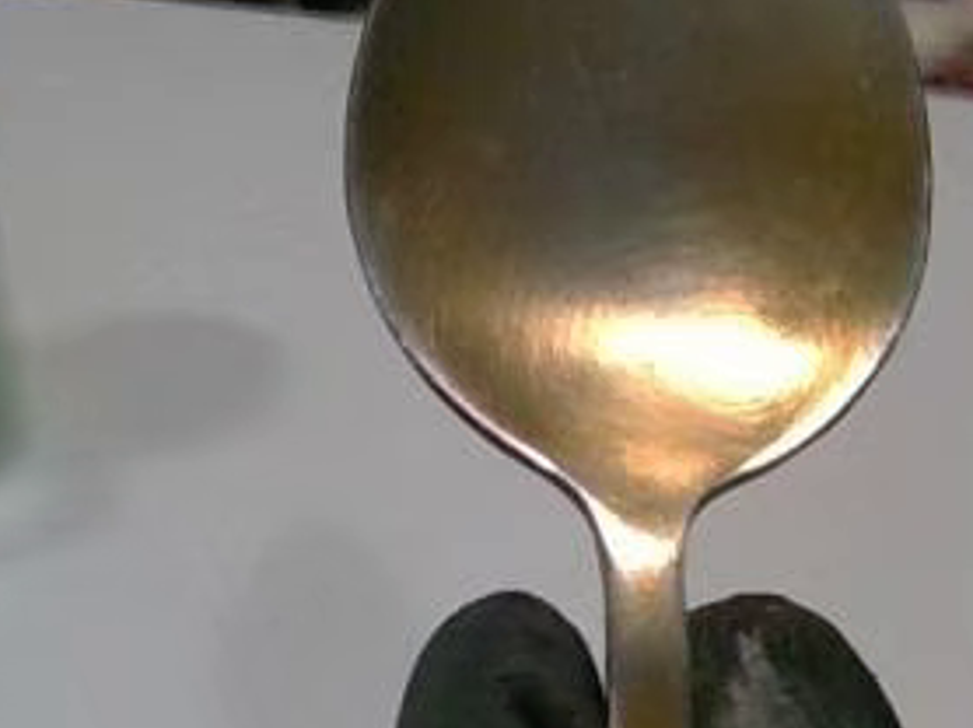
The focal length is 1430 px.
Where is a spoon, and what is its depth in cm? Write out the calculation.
Location: (635, 134)
Endpoints: (476, 422), (922, 237)
Size in the image = sqrt((922 - 476)^2 + (422 - 237)^2) = 483 px
Actual size: about 4.0 cm
Distance from the camera = focal length * actual size / size in the image = 1430 * 4.0 / 483 = 11.8 cm
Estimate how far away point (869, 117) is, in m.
0.117
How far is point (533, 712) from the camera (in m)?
0.082
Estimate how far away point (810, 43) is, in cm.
11.6
